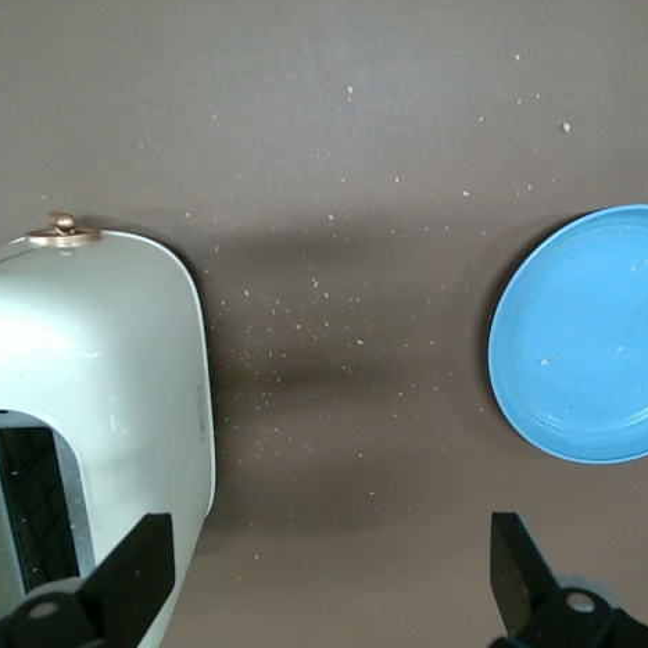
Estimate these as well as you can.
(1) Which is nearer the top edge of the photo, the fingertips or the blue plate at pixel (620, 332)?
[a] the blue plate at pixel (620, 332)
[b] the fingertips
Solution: [a]
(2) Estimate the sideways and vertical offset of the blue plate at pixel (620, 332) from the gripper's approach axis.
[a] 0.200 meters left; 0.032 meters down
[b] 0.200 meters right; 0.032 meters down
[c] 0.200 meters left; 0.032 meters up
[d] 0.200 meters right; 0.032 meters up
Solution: [d]
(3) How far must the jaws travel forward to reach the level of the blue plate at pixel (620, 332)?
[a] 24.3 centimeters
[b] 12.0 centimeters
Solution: [a]
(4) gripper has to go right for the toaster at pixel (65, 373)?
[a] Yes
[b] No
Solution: [b]
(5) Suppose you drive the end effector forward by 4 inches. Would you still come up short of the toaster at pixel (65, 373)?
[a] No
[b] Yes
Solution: [a]
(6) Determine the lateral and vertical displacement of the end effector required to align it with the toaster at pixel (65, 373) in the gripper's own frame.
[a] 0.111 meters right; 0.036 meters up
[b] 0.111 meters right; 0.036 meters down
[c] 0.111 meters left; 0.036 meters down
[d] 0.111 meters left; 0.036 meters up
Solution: [d]
